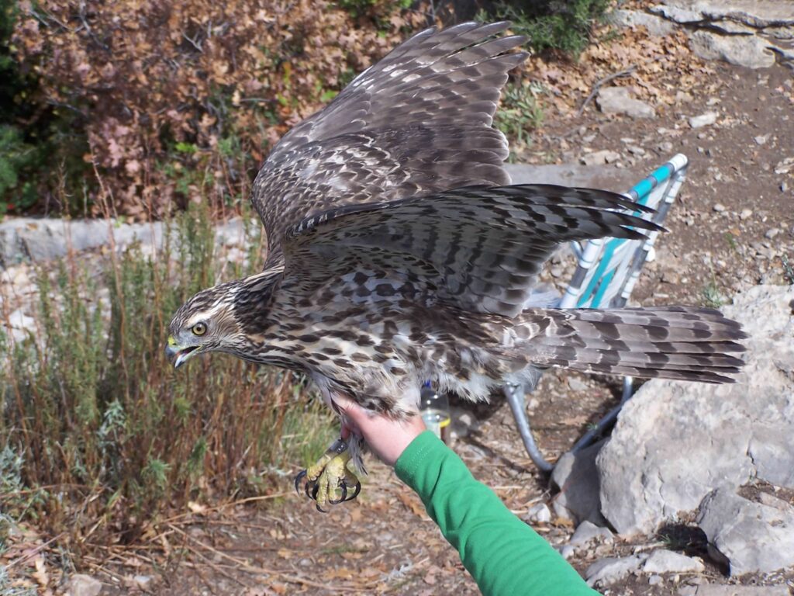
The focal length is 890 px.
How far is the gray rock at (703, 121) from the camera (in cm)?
788.7
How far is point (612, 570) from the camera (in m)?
4.09
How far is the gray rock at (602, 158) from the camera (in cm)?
763.7
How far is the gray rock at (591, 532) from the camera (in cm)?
457.4
